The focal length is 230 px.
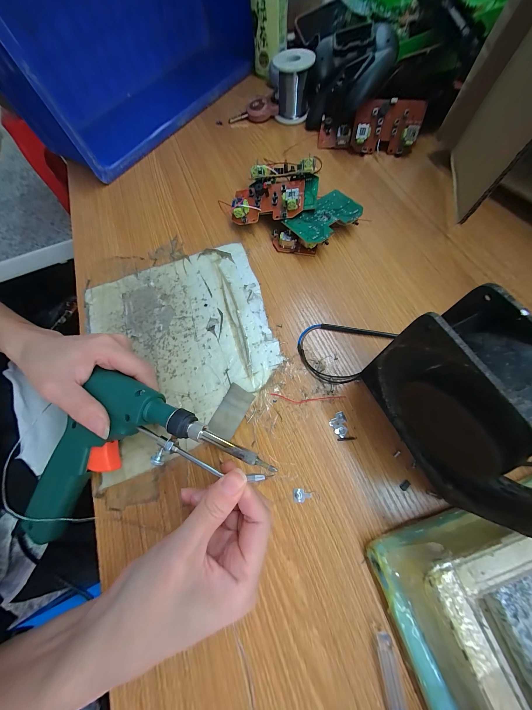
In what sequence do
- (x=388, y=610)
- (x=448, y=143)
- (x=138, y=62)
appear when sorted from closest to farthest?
(x=388, y=610)
(x=448, y=143)
(x=138, y=62)

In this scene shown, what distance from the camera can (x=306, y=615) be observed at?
16.4cm

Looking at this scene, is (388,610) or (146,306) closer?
(388,610)

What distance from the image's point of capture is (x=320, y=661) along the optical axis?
0.15 metres

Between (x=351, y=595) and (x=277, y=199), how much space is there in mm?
385

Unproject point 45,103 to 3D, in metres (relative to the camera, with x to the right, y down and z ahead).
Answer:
(-0.262, -0.299, 0.270)

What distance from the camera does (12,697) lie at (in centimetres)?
12.3

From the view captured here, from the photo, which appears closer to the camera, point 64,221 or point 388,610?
point 388,610

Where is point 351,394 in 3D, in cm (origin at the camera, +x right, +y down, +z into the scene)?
(8.2, 3.8, 21.8)

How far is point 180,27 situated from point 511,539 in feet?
2.70

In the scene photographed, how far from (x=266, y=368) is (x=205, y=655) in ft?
0.71

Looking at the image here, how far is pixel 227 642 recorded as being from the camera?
0.532ft

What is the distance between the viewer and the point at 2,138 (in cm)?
163.1

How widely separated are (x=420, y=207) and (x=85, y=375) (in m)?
0.44

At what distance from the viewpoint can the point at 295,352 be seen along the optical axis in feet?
0.78

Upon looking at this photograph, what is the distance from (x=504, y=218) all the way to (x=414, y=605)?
0.40 meters

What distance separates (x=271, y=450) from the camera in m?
0.20

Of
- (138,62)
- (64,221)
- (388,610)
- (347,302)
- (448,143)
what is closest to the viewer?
(388,610)

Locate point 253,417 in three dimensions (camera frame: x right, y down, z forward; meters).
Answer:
(-0.012, 0.059, 0.215)

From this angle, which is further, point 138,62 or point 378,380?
point 138,62

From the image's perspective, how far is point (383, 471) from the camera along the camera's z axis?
7.62 inches

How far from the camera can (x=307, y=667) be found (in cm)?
15.4

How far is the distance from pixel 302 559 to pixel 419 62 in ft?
2.16
